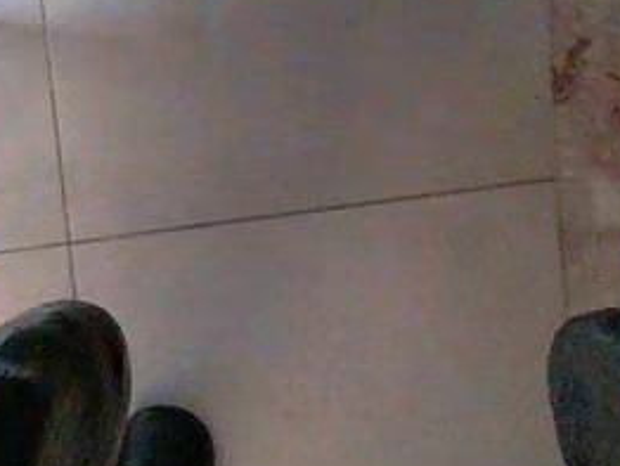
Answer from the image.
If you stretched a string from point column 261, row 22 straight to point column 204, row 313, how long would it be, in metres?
Around 0.200 meters
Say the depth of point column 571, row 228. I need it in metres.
Around 0.659 meters
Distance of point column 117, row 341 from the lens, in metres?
Around 0.106 meters
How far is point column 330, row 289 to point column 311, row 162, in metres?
Around 0.087 meters
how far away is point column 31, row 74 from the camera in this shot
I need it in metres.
Around 0.640 meters
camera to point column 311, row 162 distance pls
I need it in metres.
Around 0.647 meters
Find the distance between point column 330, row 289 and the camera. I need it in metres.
Around 0.643 meters
